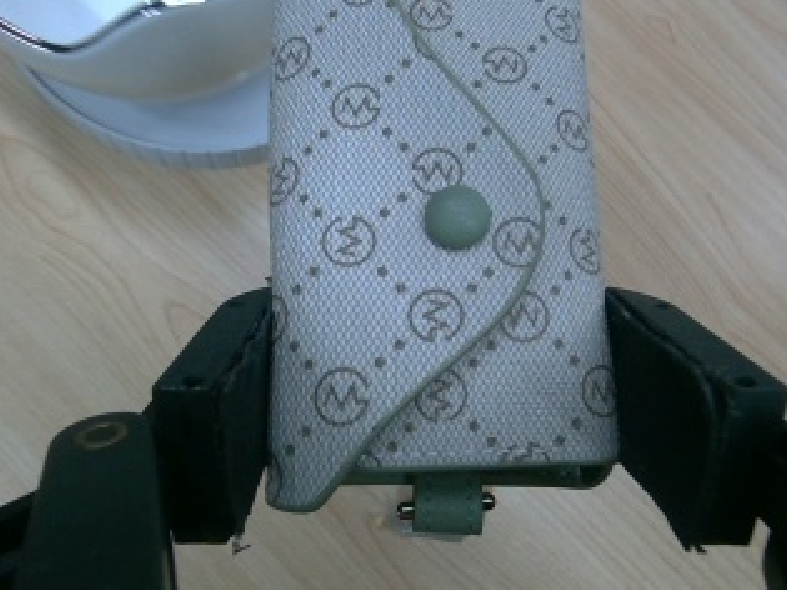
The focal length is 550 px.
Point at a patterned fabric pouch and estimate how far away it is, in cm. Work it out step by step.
Position in the image: (435, 226)
Endpoints: (273, 261), (598, 261)
Apparent size = 598 - 273 = 325 px
Actual size: about 5.3 cm
Depth = focal length * actual size / apparent size = 550 * 5.3 / 325 = 9.0 cm
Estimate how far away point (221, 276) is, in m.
0.225
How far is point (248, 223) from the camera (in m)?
0.231
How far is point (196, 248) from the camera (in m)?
0.226
